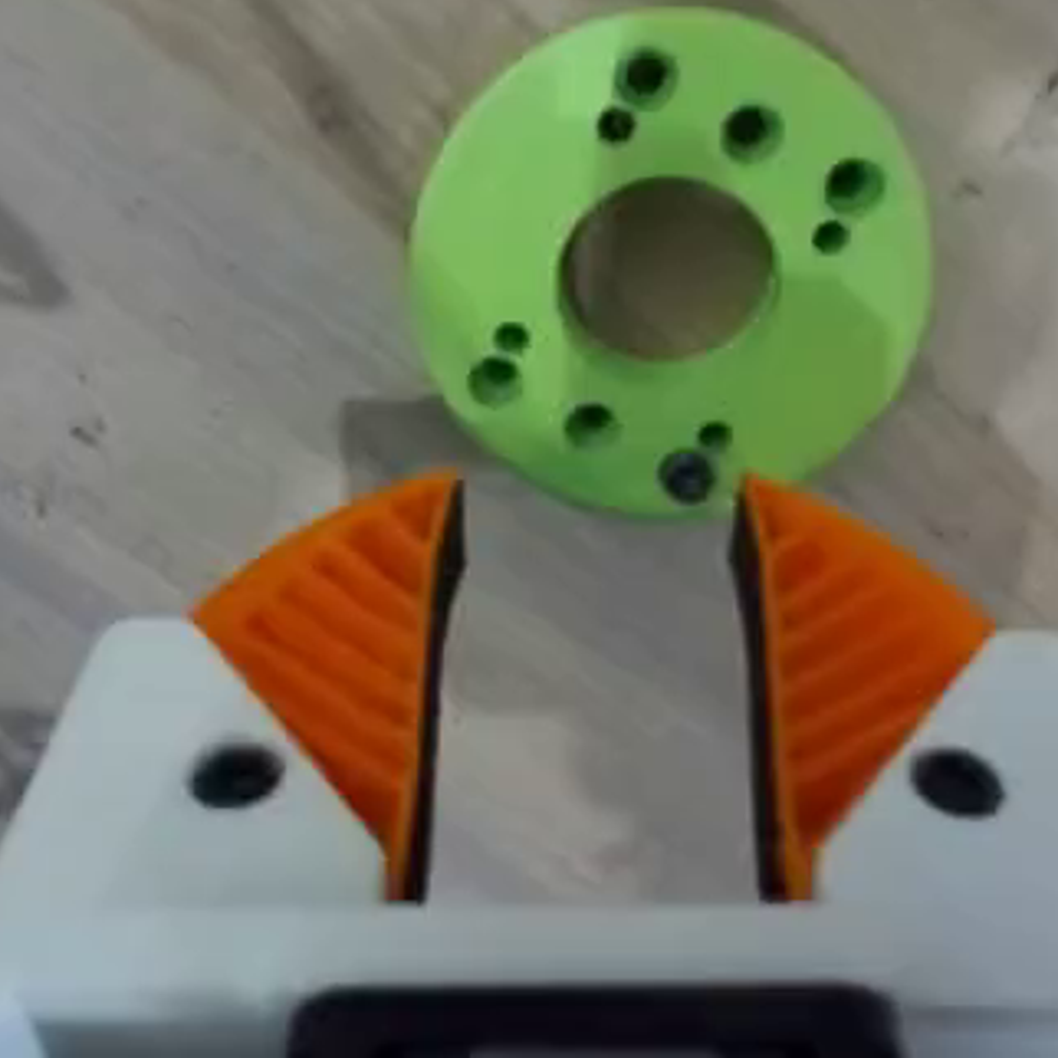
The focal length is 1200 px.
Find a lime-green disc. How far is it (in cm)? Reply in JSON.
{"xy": [662, 93], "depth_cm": 19.7}
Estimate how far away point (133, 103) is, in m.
0.220
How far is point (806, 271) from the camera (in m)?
0.206
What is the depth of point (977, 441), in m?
0.234
